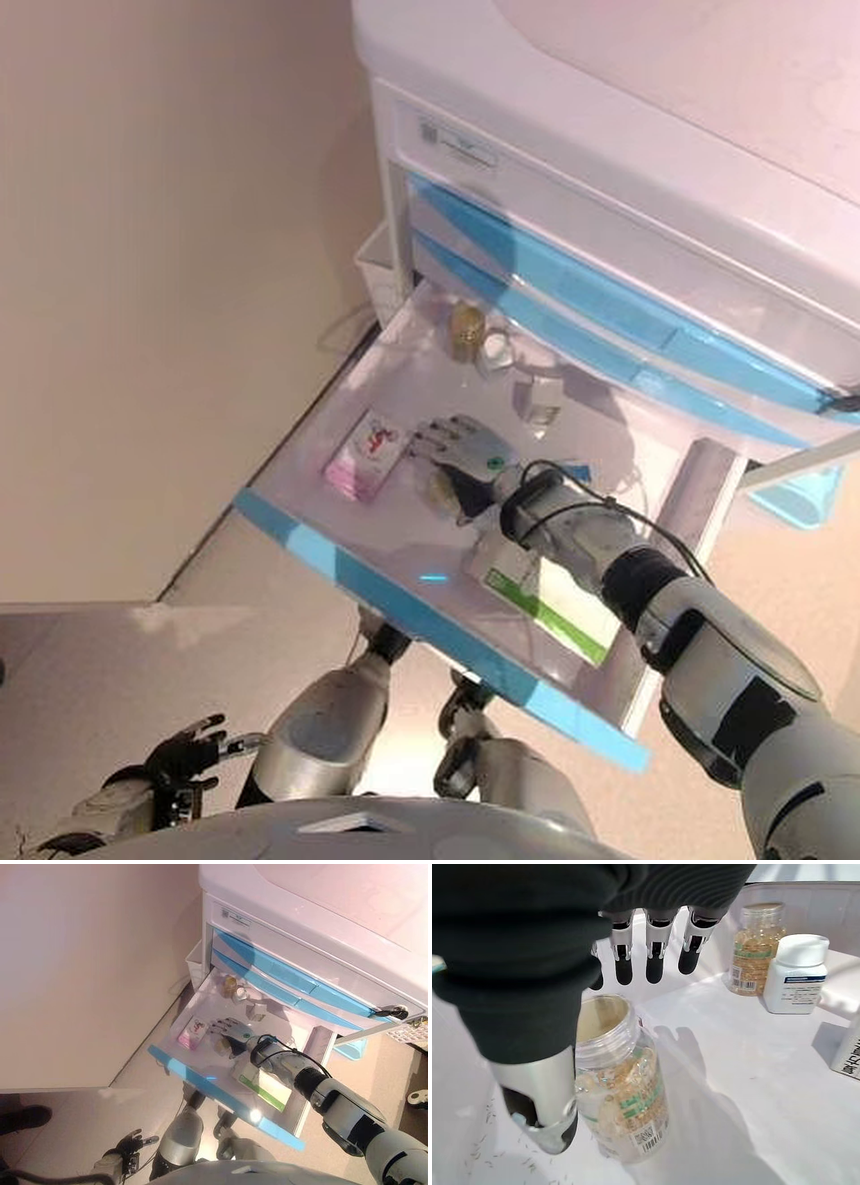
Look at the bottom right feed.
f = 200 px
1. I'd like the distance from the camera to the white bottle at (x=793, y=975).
187 mm
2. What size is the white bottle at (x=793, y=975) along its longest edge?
74 mm
